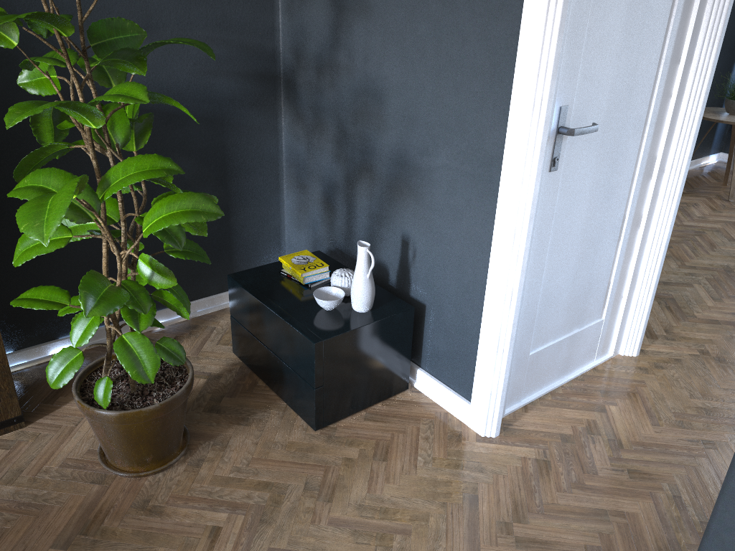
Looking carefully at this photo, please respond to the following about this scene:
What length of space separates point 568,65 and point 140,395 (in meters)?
1.69

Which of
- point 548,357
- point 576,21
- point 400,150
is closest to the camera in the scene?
point 576,21

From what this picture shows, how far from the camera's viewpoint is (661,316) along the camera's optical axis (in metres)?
3.24

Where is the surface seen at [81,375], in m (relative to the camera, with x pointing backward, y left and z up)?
(-2.10, 0.94, -0.30)

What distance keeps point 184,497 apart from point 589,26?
1.94 metres

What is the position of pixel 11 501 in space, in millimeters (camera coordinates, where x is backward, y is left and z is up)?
(-2005, 1120, -679)

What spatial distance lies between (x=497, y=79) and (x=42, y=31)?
1.52 m

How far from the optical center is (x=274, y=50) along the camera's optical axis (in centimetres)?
282

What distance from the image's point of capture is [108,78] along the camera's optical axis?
2074 mm

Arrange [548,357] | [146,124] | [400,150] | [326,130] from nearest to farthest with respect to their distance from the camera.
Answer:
1. [146,124]
2. [400,150]
3. [548,357]
4. [326,130]

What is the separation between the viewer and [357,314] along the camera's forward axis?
2.36 m

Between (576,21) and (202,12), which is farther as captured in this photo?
(202,12)

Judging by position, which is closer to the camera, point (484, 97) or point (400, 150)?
point (484, 97)

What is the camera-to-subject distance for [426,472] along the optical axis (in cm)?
218

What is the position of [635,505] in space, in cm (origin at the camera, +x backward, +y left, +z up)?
(-208, -87, -72)

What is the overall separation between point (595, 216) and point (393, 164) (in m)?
0.78

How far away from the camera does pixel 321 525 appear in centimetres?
196

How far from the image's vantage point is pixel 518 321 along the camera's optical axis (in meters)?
2.27

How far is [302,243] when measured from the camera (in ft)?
10.3

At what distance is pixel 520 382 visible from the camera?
2477 mm

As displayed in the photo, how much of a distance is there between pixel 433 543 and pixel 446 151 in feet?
4.16

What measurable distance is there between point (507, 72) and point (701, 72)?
3.06ft

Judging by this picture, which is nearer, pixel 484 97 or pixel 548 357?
pixel 484 97
